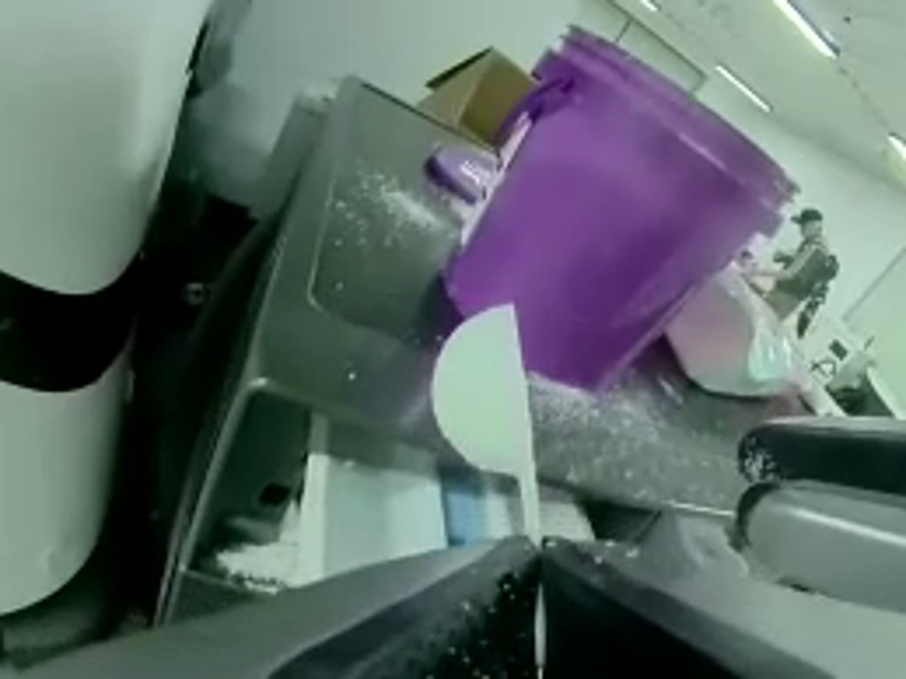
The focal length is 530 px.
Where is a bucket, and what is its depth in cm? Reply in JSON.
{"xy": [606, 250], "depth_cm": 25.5}
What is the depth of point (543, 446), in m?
0.240
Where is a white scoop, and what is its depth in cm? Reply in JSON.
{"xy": [484, 393], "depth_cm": 14.0}
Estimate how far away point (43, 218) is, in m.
0.271
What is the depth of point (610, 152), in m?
0.238
